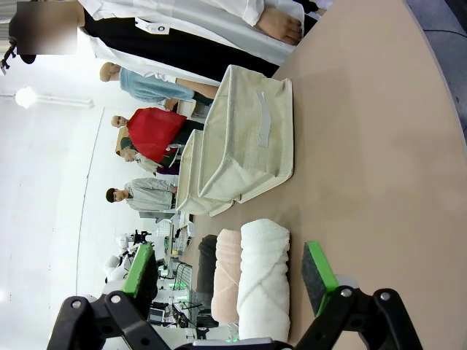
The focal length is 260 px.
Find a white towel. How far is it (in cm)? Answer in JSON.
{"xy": [264, 280], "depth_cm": 39.1}
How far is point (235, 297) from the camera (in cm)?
55.5
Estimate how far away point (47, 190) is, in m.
3.82
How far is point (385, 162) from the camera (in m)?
0.27
